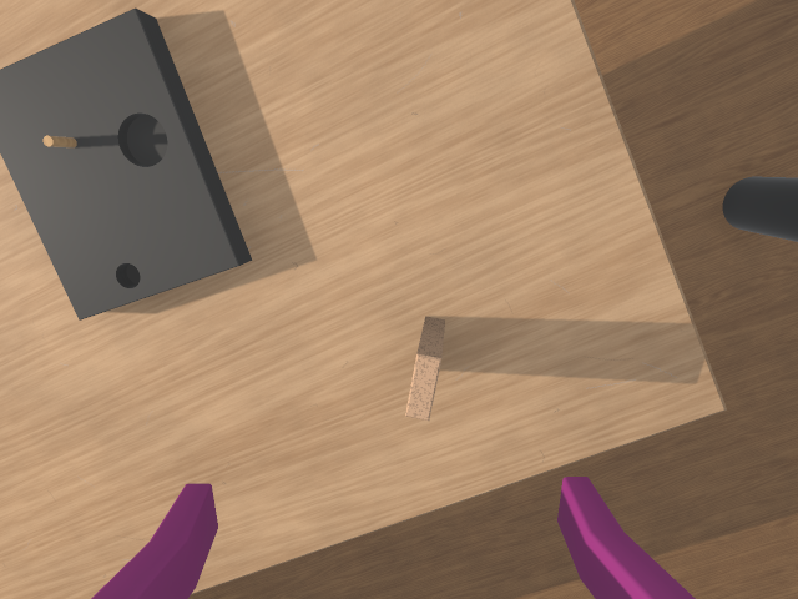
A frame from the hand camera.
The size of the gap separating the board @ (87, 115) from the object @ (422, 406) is 4.1 inches.
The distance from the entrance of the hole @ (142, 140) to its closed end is 0.3 inches.
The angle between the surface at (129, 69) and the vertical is 90°.
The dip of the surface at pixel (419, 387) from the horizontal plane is 1°.
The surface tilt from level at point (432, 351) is 89°.
